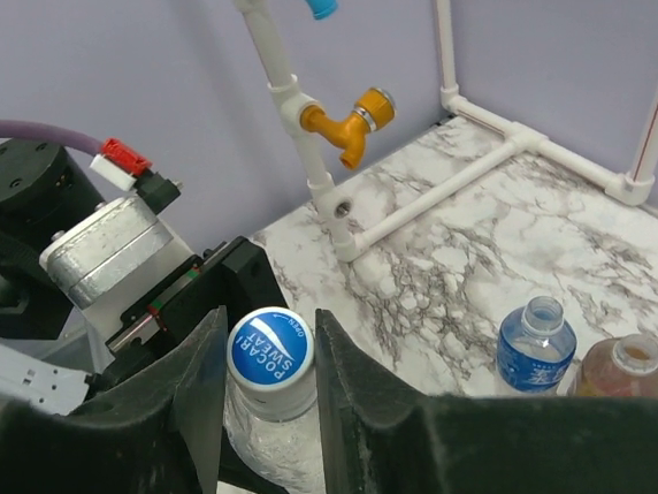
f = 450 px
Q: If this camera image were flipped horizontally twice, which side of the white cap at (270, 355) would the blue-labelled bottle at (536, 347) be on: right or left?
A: Right.
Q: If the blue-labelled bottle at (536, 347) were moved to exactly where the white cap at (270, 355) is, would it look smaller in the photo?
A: No.
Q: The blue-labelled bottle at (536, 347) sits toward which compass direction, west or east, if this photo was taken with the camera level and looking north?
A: East.
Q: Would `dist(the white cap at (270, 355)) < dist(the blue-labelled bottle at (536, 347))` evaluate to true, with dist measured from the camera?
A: Yes.
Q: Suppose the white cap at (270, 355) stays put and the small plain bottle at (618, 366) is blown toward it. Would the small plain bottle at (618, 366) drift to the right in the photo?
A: No.
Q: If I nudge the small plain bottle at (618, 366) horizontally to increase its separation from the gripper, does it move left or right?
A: Right.
